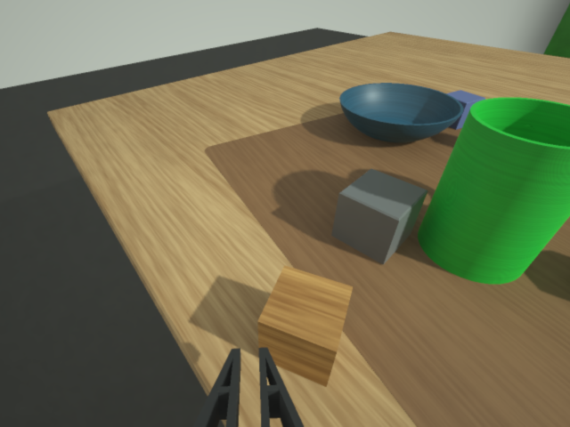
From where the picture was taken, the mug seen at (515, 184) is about 193 millimeters away.
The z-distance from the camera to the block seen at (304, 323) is 163 millimeters.
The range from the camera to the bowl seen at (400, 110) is 463 millimeters.
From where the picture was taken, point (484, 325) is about 216 millimeters away.
